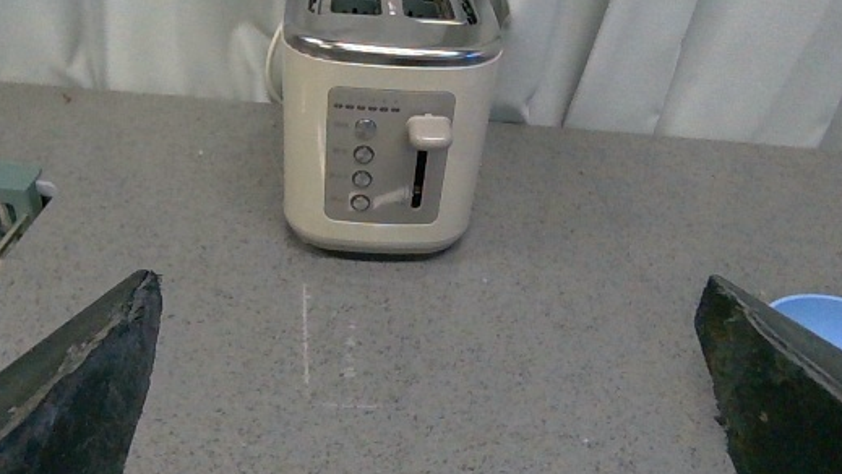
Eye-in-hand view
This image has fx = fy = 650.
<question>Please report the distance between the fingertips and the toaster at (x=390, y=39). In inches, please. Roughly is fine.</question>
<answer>The gap is 13 in.</answer>
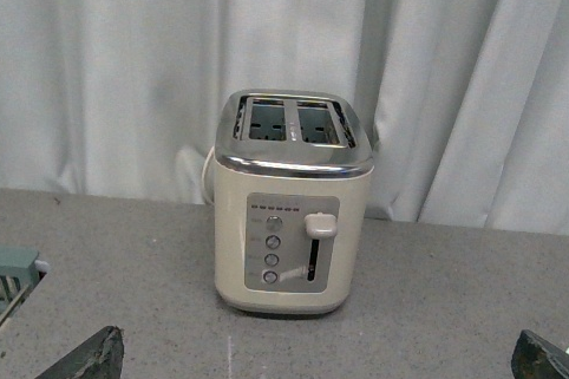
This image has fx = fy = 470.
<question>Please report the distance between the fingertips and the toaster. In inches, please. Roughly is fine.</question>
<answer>The gap is 13 in.</answer>
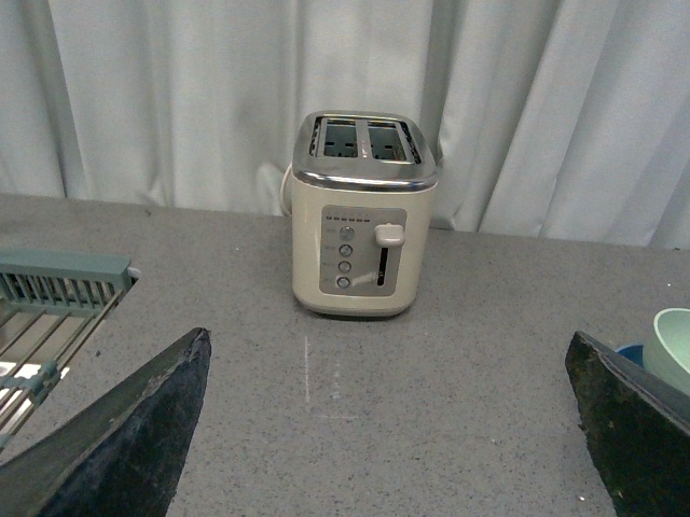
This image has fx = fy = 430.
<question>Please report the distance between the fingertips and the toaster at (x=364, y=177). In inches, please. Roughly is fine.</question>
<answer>The gap is 13 in.</answer>
